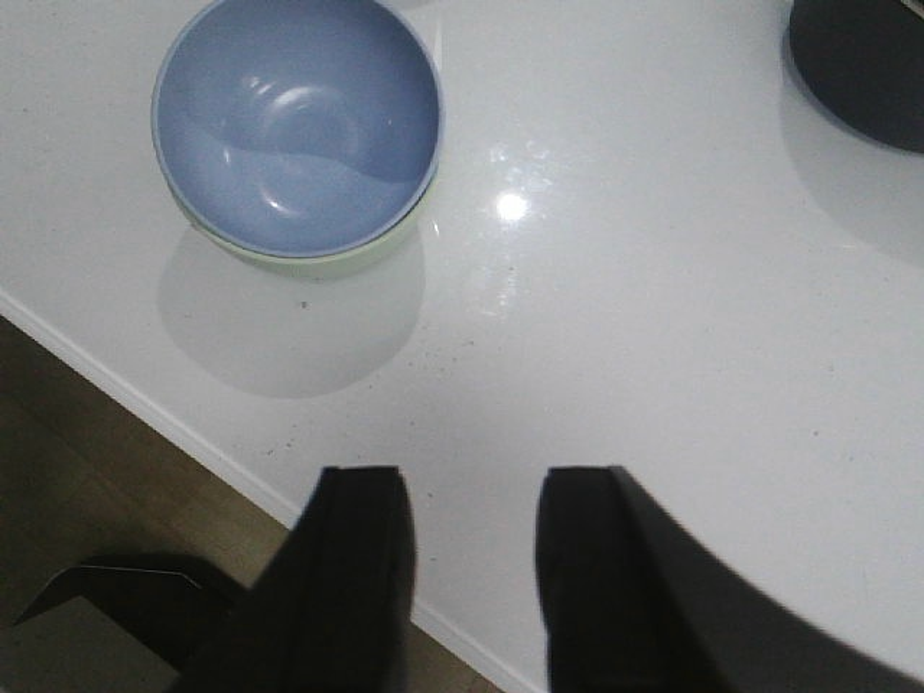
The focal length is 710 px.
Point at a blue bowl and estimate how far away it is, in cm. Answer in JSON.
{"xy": [296, 111], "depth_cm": 39.2}
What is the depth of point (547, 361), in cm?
37.2
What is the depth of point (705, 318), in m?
0.387
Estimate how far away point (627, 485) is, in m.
0.108
